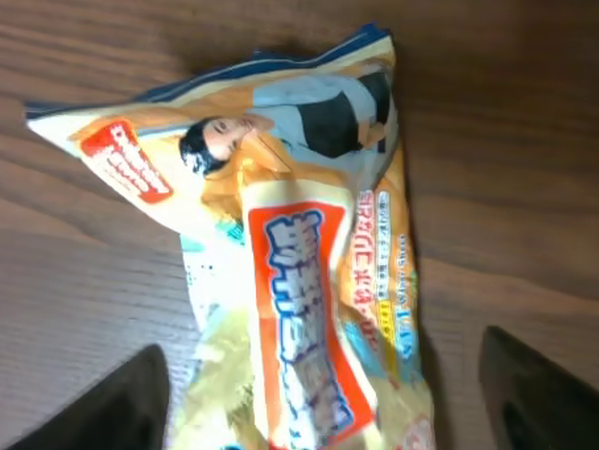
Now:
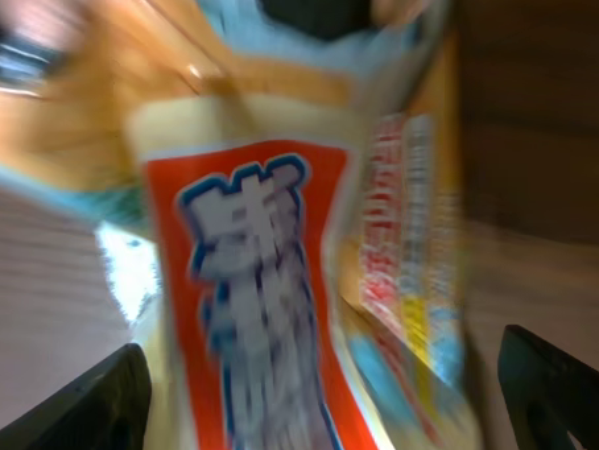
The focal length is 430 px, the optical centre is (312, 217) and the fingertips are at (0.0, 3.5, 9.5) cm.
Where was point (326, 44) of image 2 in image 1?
[334, 157]
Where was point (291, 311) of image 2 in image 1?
[313, 293]
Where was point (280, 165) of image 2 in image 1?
[310, 214]
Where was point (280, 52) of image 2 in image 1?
[314, 160]
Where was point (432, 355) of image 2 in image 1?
[399, 343]
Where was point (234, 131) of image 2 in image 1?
[291, 196]
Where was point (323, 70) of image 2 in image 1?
[333, 169]
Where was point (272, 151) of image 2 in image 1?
[307, 206]
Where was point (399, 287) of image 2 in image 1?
[376, 295]
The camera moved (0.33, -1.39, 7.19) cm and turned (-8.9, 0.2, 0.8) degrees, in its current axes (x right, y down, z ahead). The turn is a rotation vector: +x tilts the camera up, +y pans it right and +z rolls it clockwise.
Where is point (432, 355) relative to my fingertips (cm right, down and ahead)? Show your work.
Match in image 1: (399, 343)
Lens distortion: small
Without the rotation = (399, 343) rotated by (8.9, -0.2, -0.8) degrees = (396, 272)
Disparity in y = 272 − 355 = -83 px
Pixels from centre = 272 − 217 = 55 px
Depth = (focal length × move down − pixels from centre × move ahead) / disparity = (430 × (-1.39) − 55 × 7.19) / (-83) = (-597.7 − 395.45) / (-83) = -993.15 / (-83) = 12.0 cm
Right of the camera = (x − centre x) × depth / focal length = (432 − 312) × 12.0 / 430 = 3.3 cm
Down from the camera = (y − centre y) × depth / focal length = (355 − 217) × 12.0 / 430 = 3.9 cm
Offset = (right, down, depth) − fingertips = (3.3, 3.9, 12.0) − (0.0, 3.5, 9.5) = (3.3, 0.4, 2.5) cm
Between the fingers? no
